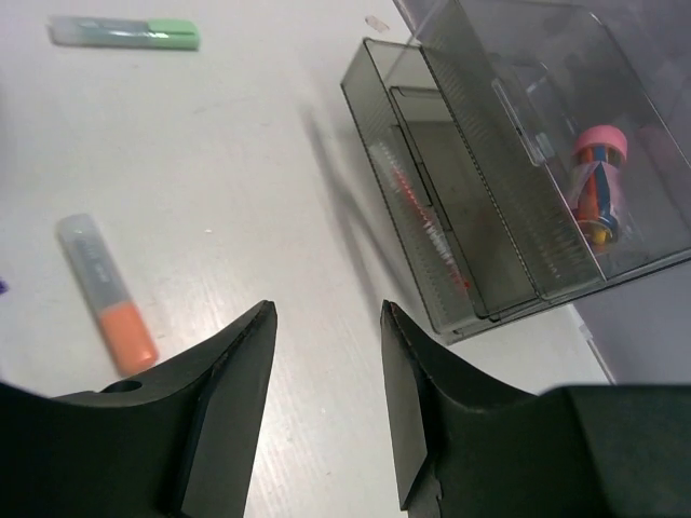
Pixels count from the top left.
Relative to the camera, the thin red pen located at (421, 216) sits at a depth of 32.3 centimetres.
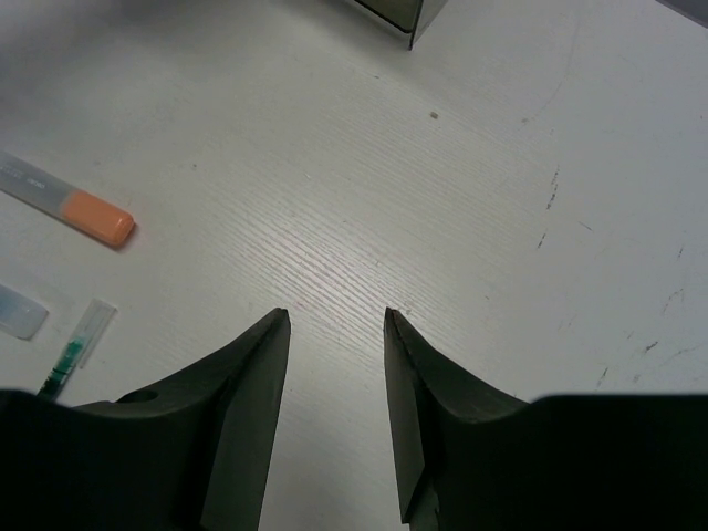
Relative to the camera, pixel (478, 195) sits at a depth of 32.7 centimetres.
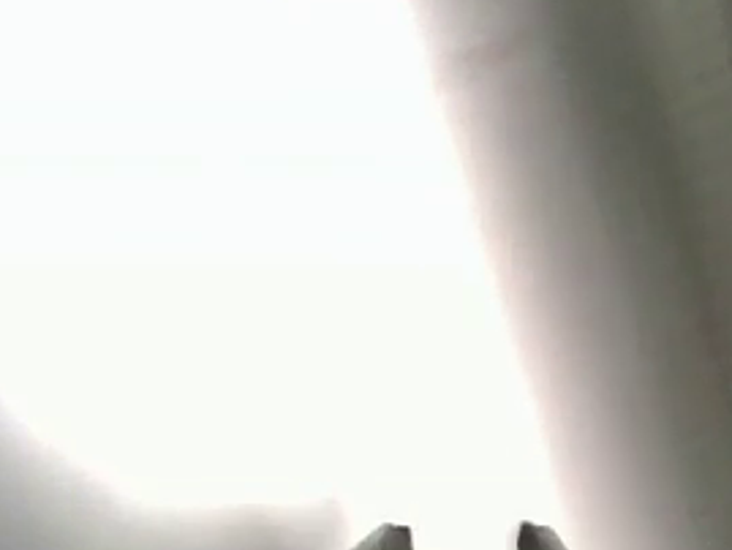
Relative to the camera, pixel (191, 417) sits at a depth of 18.8 centimetres.
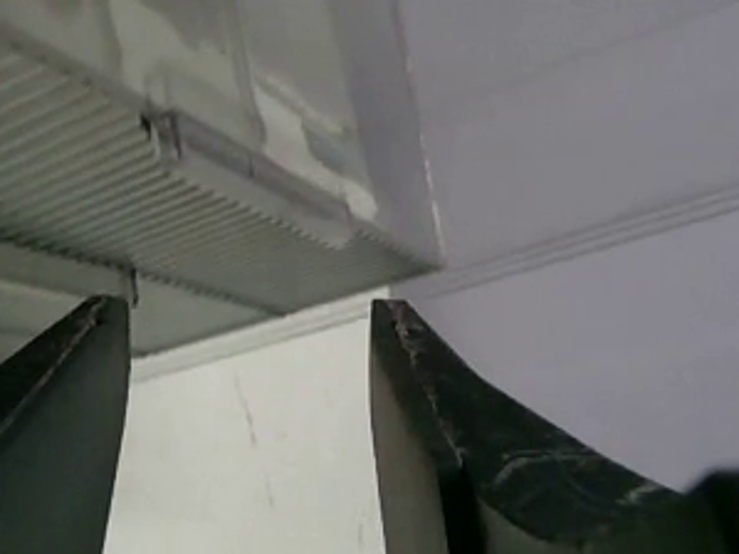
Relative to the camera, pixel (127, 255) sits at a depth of 22.7 centimetres.
